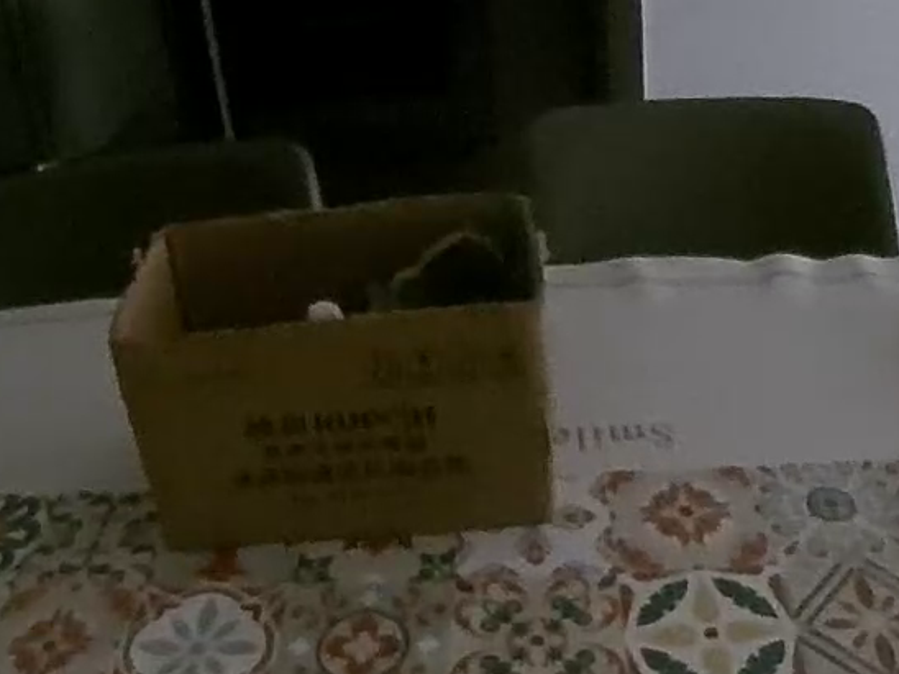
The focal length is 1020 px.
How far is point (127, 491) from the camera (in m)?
0.670
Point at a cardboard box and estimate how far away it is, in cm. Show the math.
Position in the image: (279, 428)
Edges: (123, 398), (543, 353)
Size in pixels = sqrt((543 - 123)^2 + (398 - 353)^2) = 422 px
Real size: about 23.0 cm
Distance from the camera = focal length * real size / size in pixels = 1020 * 23.0 / 422 = 55.6 cm
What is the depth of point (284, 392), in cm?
53.9
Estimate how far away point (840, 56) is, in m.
1.505
